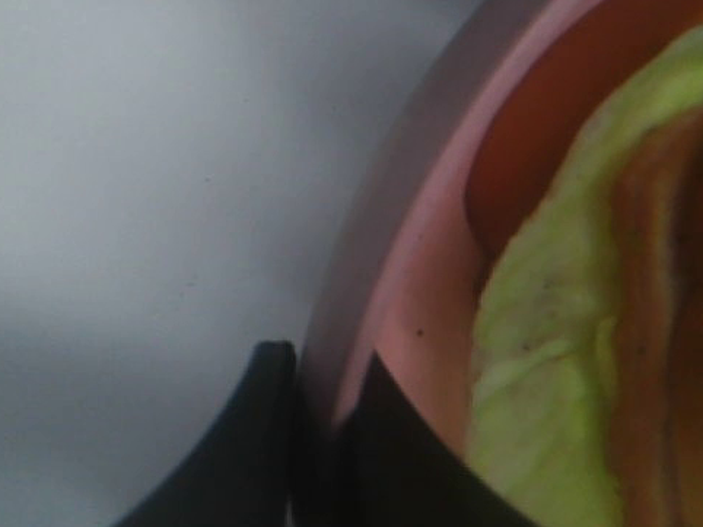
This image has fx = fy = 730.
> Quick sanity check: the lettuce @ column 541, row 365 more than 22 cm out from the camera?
nope
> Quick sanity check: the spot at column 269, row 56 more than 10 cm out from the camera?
yep
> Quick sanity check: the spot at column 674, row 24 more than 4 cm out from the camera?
yep
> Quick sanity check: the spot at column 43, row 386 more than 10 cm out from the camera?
yep
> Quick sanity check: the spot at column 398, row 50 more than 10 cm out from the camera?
yep
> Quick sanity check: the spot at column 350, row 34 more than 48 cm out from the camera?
nope
